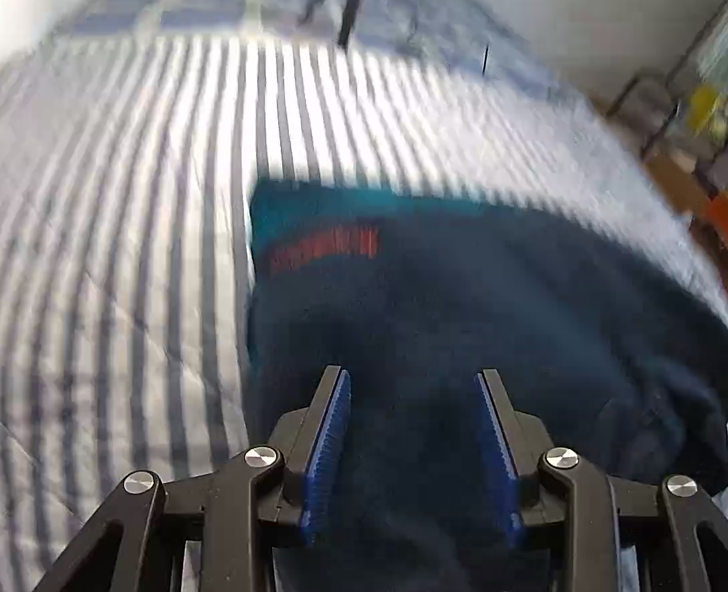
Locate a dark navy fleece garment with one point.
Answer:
(474, 334)

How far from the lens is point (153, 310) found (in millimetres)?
223

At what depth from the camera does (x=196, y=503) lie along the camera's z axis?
0.07 metres

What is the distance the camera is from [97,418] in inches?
7.05

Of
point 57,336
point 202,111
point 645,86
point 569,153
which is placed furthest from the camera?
point 645,86

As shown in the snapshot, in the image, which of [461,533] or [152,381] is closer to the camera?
[461,533]

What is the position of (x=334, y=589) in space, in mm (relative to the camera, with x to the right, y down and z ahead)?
(-14, 108, 123)

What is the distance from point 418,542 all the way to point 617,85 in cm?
252.2

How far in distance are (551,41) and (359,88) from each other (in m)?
1.73

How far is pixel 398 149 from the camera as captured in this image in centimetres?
39.9

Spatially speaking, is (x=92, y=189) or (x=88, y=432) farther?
(x=92, y=189)

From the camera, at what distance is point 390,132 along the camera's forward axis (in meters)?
0.41

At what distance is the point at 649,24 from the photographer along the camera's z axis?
4.679 feet

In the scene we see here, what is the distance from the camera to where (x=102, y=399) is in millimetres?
185

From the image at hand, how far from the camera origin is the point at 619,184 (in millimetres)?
524

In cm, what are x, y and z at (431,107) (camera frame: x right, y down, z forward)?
(8.1, -23.7, 47.7)

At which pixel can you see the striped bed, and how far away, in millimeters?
(72,253), 222 millimeters

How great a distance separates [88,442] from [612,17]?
2.36 meters

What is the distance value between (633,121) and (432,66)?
1.93m
